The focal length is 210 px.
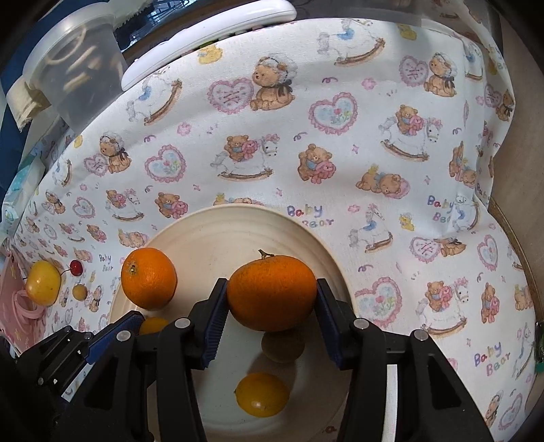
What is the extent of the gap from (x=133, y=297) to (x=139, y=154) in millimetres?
111

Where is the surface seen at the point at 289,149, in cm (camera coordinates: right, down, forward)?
(1.3, -6.0, 14.7)

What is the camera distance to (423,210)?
5.95 inches

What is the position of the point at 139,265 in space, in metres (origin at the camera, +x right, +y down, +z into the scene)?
(-0.100, 0.027, 0.134)

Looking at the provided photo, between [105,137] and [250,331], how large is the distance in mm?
180

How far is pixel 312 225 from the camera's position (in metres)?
0.170

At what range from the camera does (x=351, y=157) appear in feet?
0.485

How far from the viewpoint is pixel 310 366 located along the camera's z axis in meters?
0.102

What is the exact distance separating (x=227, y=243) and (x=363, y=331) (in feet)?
0.416

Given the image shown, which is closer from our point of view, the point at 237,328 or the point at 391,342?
the point at 391,342

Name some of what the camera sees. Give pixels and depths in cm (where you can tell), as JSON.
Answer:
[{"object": "small tan fruit", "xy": [80, 291]}, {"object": "orange", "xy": [149, 278], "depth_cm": 13.1}, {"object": "red cherry", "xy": [77, 268]}, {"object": "clear plastic tub", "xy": [78, 65]}, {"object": "big yellow fruit", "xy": [43, 283]}, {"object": "cream plate", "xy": [218, 238], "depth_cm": 17.3}]

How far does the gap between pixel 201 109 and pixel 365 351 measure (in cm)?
15.4

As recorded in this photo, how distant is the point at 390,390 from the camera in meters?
0.082

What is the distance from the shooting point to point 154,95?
0.099 meters

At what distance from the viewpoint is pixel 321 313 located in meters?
0.093

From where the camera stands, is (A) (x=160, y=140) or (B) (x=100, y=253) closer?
(A) (x=160, y=140)

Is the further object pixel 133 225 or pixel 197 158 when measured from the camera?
pixel 133 225

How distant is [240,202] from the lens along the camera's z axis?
17.8 cm
